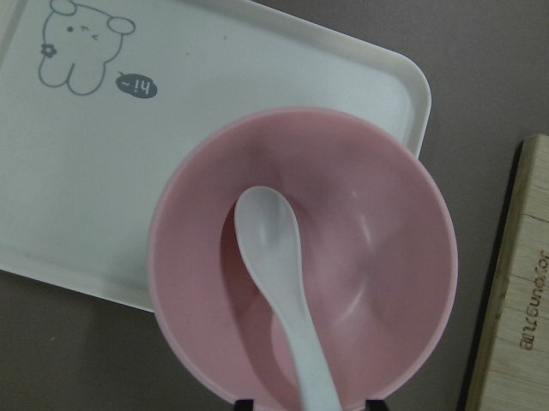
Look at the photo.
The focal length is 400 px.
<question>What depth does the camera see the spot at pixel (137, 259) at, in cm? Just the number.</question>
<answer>26.3</answer>
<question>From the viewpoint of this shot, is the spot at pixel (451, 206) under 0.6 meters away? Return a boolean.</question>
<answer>True</answer>
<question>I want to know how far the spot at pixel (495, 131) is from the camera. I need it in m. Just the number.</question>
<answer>0.305</answer>
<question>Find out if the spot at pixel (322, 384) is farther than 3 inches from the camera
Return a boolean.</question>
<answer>True</answer>
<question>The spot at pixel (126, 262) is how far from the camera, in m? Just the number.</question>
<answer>0.262</answer>
